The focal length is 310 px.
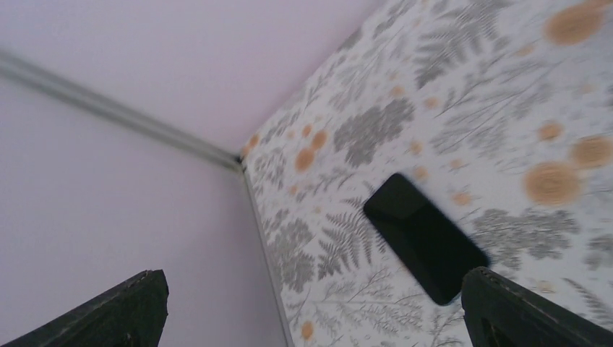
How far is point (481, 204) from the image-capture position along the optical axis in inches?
12.56

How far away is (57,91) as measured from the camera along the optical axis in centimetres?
45.1

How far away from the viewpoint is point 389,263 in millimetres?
362

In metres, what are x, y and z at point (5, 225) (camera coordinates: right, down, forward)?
(-0.305, 0.053, 0.313)

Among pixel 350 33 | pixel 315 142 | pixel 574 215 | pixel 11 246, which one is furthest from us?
pixel 350 33

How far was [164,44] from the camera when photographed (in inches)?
18.51

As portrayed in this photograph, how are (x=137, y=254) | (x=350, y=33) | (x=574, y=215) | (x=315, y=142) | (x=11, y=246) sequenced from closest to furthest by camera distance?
(x=574, y=215)
(x=11, y=246)
(x=137, y=254)
(x=315, y=142)
(x=350, y=33)

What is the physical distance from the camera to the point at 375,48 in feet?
1.616

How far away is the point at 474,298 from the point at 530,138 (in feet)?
0.959

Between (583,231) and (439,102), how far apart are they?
200mm

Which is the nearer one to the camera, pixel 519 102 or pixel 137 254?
pixel 519 102

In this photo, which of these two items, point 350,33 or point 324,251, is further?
point 350,33

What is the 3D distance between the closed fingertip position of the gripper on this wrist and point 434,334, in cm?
27.7

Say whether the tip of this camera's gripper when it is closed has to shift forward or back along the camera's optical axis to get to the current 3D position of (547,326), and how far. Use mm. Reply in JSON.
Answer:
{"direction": "back", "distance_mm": 35}

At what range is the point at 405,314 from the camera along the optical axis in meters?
0.331

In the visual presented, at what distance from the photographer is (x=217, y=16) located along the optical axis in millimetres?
464

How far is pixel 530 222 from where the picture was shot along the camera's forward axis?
287 millimetres

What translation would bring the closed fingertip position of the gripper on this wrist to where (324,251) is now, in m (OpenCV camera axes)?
(0.021, 0.073, 0.334)

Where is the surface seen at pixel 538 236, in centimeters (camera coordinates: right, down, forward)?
(20.8, 5.8, 27.9)

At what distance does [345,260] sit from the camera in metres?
0.402

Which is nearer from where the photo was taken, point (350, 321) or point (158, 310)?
point (158, 310)

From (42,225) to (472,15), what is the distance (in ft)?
1.859

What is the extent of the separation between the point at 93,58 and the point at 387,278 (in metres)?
0.509

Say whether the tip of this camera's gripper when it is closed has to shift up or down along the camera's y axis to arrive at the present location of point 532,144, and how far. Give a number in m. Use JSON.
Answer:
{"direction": "up", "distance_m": 0.062}

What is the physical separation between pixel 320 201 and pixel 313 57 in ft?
0.887

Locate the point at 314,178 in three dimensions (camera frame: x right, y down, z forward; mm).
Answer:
(11, 9, 486)

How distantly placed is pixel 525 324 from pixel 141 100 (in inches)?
23.09
